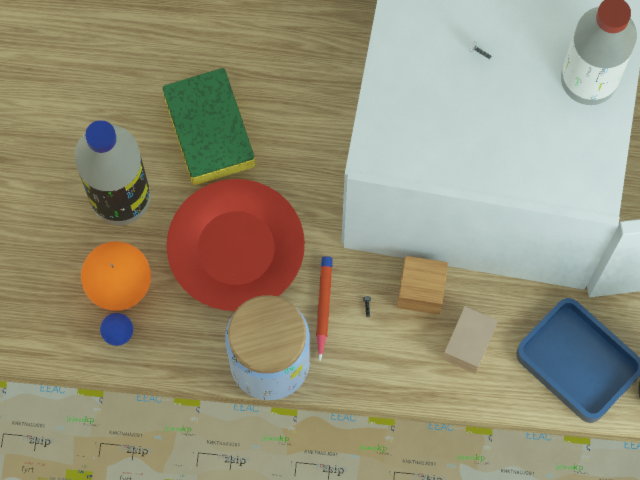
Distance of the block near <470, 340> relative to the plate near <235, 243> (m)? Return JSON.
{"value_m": 0.28}

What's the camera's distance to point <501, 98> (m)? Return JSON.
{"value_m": 1.77}

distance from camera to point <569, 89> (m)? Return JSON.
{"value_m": 1.76}

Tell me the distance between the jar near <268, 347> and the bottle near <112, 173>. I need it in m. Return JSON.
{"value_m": 0.24}

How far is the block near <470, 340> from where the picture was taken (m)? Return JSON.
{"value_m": 1.90}

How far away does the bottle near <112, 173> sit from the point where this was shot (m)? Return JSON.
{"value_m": 1.83}

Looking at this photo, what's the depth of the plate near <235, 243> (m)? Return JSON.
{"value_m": 1.96}

